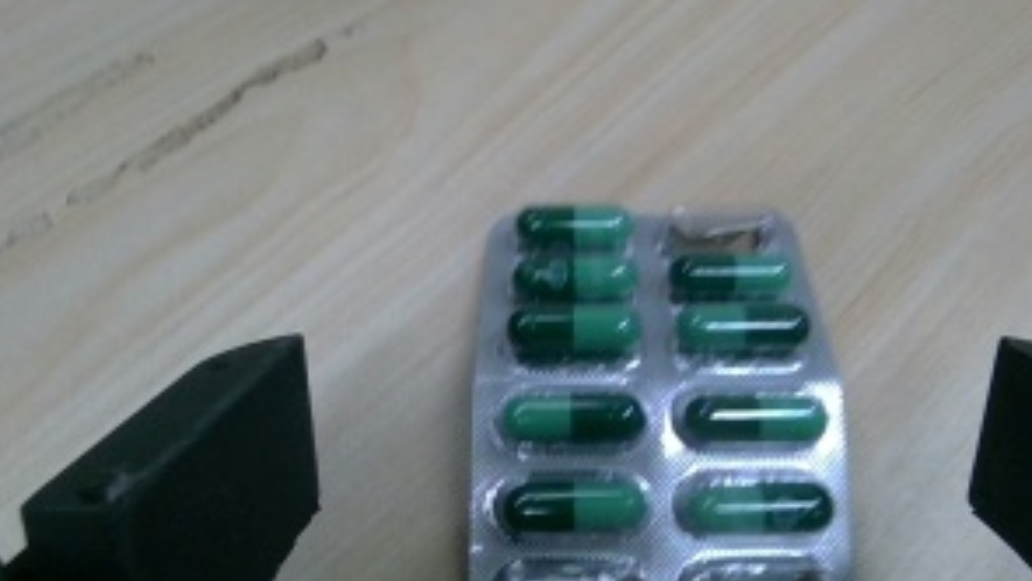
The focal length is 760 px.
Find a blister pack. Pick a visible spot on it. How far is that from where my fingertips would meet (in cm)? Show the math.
Where the fingertips would meet: pixel (642, 369), depth ≈ 11.4 cm
Blister pack: pixel (662, 484), depth ≈ 11.9 cm
Forward = object depth - fingertip depth = 11.9 - 11.4 = 0.5 cm
Right of the fingertips ≈ 0.4 cm
Down from the fingertips ≈ 1.9 cm
Total distance = sqrt(forward^2 + right^2 + down^2) = sqrt(0.5^2 + 0.4^2 + 1.9^2) = 2.0 cm
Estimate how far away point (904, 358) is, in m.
0.138
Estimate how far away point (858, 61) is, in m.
0.169
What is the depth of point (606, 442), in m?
0.121
